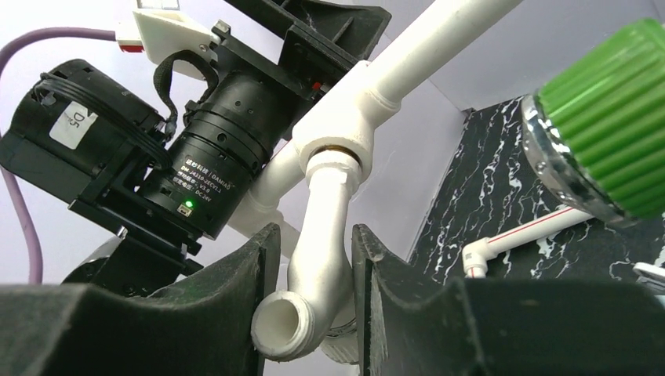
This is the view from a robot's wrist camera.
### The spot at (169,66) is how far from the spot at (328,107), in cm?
12.0cm

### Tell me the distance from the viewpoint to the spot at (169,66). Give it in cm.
22.1cm

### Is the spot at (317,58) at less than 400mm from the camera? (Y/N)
Y

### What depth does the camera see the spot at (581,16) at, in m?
0.551m

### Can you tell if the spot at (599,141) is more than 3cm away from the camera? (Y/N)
Y

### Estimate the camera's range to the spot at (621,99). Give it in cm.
6.3cm

